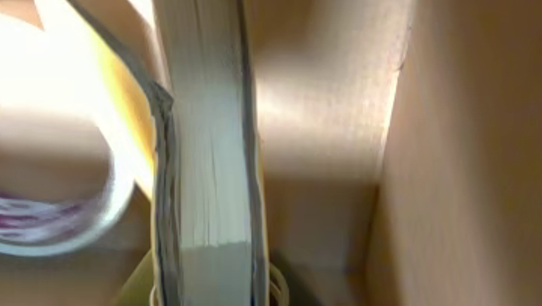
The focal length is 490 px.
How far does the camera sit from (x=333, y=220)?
20.4 cm

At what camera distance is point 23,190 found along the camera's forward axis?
0.609ft

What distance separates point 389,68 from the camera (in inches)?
6.84

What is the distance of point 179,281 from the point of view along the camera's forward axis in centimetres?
6.9

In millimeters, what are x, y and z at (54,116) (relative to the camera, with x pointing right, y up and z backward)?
(-79, 13, -171)

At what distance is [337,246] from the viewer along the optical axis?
21.0 cm

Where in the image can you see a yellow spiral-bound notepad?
(207, 140)

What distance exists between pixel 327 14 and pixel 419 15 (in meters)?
0.030

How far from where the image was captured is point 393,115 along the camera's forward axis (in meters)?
0.186

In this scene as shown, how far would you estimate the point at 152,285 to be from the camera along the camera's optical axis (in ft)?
0.242

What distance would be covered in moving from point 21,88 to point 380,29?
12.7 cm

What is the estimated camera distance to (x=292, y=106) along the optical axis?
178mm

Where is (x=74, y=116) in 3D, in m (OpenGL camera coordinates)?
(-0.072, 0.013, -0.171)
